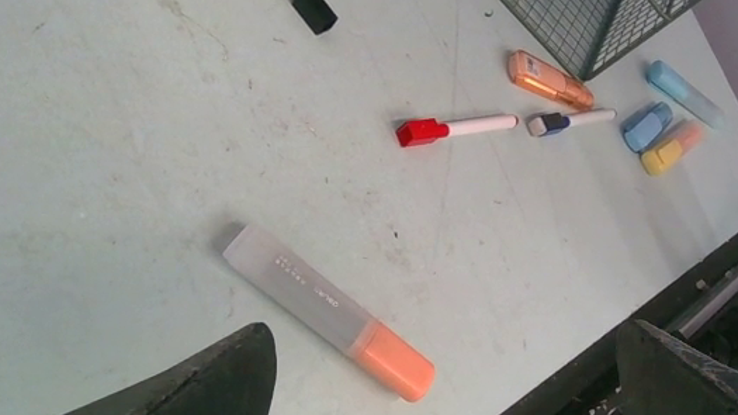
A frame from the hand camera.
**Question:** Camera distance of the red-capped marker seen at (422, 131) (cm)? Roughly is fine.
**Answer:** 36 cm

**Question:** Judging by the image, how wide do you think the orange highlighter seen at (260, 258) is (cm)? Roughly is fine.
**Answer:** 2 cm

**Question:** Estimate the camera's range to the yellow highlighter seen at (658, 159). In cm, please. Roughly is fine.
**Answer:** 52 cm

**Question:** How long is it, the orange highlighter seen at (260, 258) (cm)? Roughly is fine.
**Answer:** 12 cm

